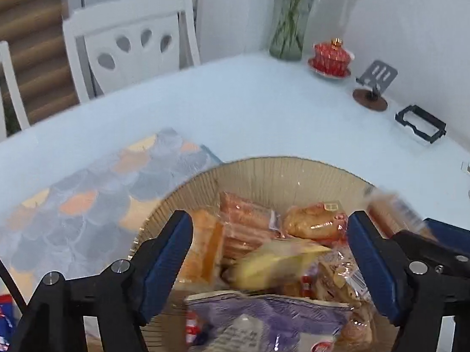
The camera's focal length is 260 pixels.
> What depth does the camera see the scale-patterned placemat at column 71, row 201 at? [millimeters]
242 millimeters
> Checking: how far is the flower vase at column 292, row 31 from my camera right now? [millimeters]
641 millimeters
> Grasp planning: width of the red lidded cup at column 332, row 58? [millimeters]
92 millimeters
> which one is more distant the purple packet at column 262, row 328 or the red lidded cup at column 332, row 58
the red lidded cup
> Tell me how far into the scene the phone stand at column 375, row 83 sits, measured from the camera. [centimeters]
52.1 centimeters
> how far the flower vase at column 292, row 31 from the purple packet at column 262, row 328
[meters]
0.667 meters
